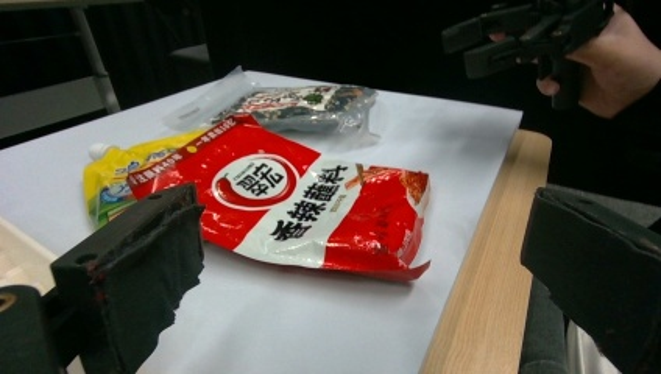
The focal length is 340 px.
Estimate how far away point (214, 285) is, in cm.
21.5
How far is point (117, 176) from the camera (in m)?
0.302
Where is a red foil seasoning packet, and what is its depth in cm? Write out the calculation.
Pixel: (309, 211)
Edge pixels: (165, 158), (418, 242)
Apparent span = sqrt((418 - 165)**2 + (242 - 158)**2) = 267 px
Physical span ~ 20.9 cm
Distance = focal length * physical span / apparent span = 340 * 20.9 / 267 = 26.6 cm
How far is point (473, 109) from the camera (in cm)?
46.2
